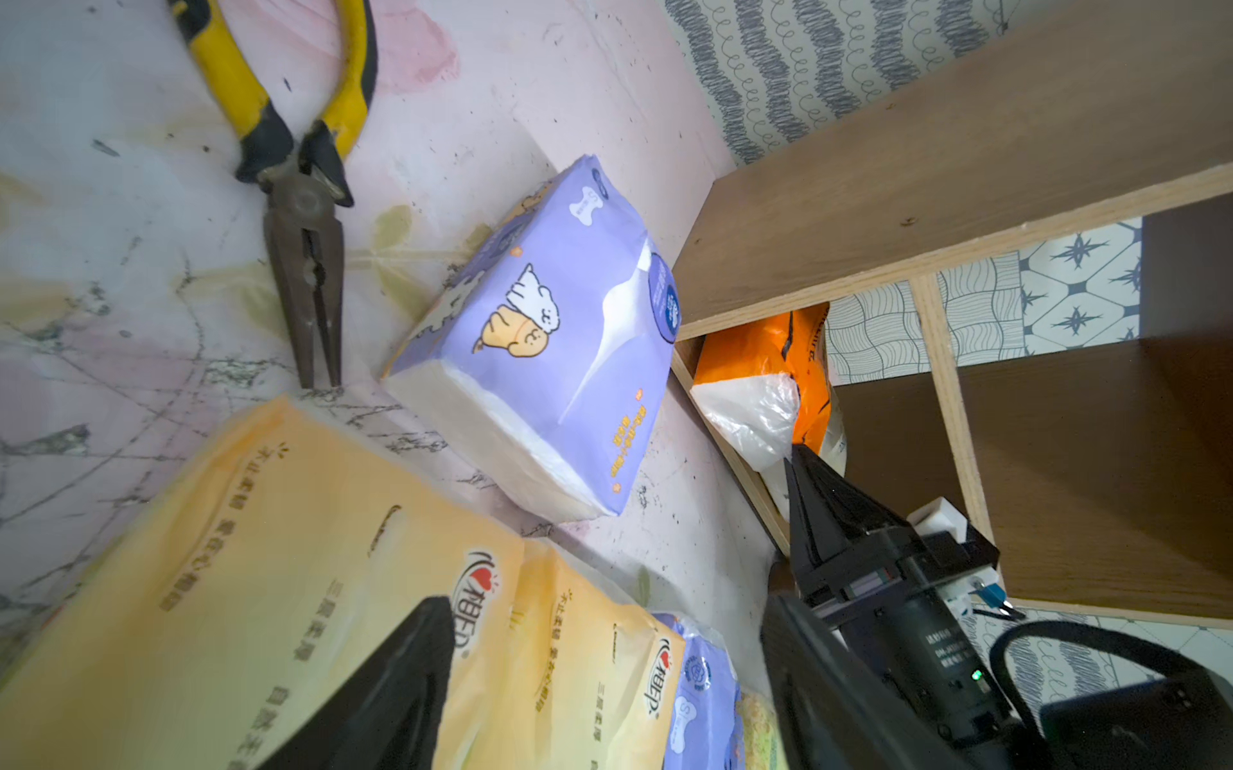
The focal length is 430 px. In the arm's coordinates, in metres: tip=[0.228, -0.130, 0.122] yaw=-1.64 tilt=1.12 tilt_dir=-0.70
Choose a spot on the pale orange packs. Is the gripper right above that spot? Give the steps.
Pale orange packs: at (300, 566)
Spot straight below the gripper: (459, 598)
Error right in the image ~ -0.043 m
Error up in the image ~ 0.010 m
Image right, in the arm's axes = (cos(yaw), sin(yaw)) = (cos(-1.64), sin(-1.64)) = (-0.069, -0.998)
Image up, in the arm's axes = (-sin(yaw), cos(yaw)) = (0.998, -0.069)
Move = error right * image right + error up * image up = -0.043 * (-0.069, -0.998) + 0.010 * (0.998, -0.069) = (0.013, 0.042) m
New position = tip + move = (0.228, -0.130) + (0.013, 0.042) = (0.241, -0.088) m
Distance to move = sqrt(0.013**2 + 0.042**2) = 0.044 m
Lined up (within 0.02 m)? 0.044 >= 0.02, so no
